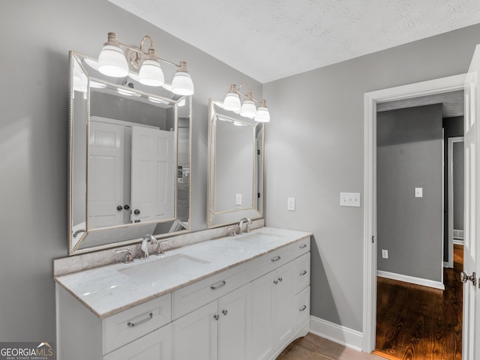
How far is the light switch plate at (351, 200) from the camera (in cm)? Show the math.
Endpoints: (339, 199), (360, 199)
True span ≈ 17.5 cm
Span in pixels = 360 − 339 = 21 px
Focal length ≈ 260 px
Distance from the camera = focal length × true span / span in pixels = 260 × 17.5 / 21 = 216.7 cm
